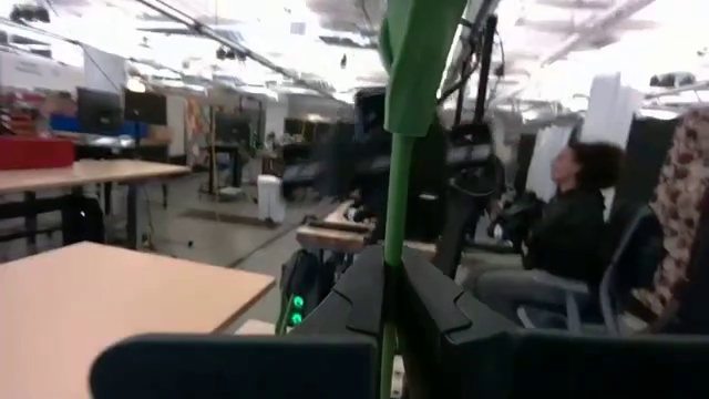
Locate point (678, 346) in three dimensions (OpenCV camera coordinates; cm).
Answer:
(3.3, 1.5, 3.6)

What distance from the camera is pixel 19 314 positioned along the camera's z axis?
77.0cm

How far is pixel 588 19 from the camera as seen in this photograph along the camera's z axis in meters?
3.96

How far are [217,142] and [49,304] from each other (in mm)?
4743

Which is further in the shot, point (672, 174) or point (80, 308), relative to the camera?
point (672, 174)

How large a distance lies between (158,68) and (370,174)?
562.6 cm

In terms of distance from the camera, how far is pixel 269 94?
214.12 inches

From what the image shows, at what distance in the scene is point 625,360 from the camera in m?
0.04

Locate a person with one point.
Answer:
(571, 222)

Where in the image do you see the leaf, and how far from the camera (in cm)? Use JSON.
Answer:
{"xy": [421, 44], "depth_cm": 8.0}

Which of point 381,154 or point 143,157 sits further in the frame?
point 143,157

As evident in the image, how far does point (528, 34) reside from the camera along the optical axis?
4.42 metres

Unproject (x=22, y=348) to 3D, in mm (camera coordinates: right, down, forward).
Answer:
(-623, 272, 664)

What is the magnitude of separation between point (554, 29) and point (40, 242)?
18.487 ft

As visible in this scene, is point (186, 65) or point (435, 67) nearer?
point (435, 67)

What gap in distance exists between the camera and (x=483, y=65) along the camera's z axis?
5.105 feet

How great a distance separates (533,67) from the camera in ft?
16.12

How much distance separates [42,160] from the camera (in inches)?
97.58

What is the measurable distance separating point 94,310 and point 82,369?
9.07 inches
